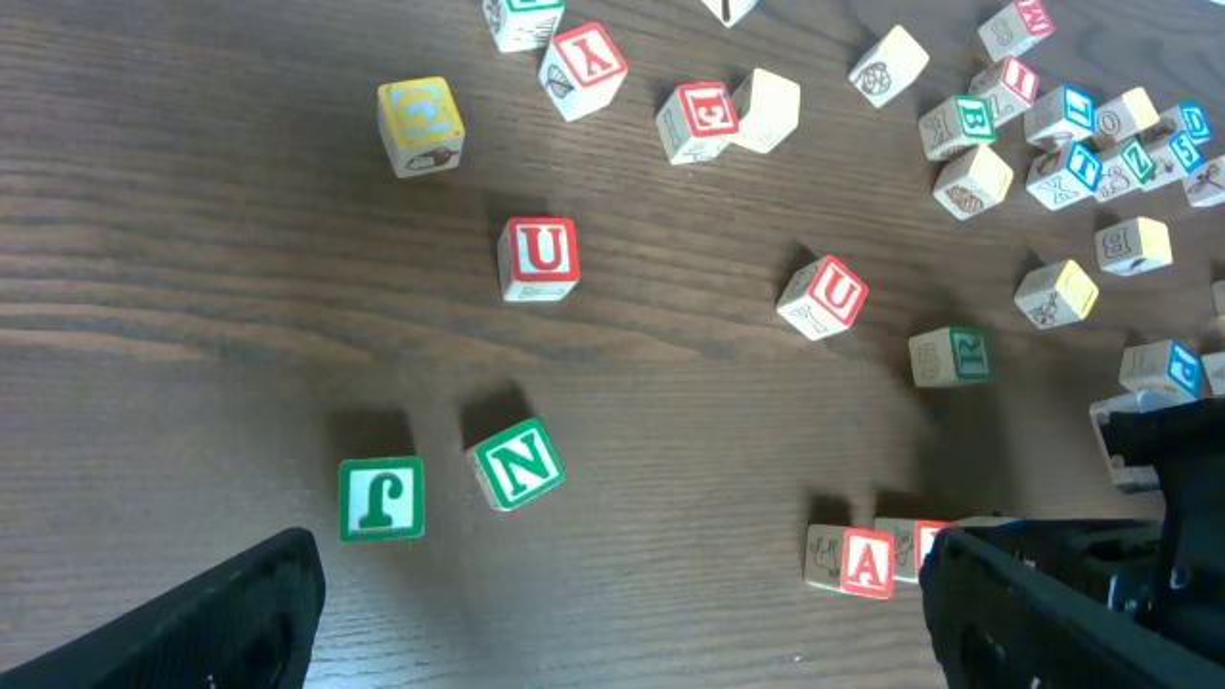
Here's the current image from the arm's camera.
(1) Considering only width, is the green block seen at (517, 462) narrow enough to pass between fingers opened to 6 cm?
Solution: yes
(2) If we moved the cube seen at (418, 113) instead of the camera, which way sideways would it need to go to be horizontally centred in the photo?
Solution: right
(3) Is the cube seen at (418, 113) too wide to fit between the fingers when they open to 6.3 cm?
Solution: no
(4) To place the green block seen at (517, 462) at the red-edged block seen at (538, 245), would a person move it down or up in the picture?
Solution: up
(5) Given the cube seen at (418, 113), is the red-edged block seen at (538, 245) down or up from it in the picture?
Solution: down
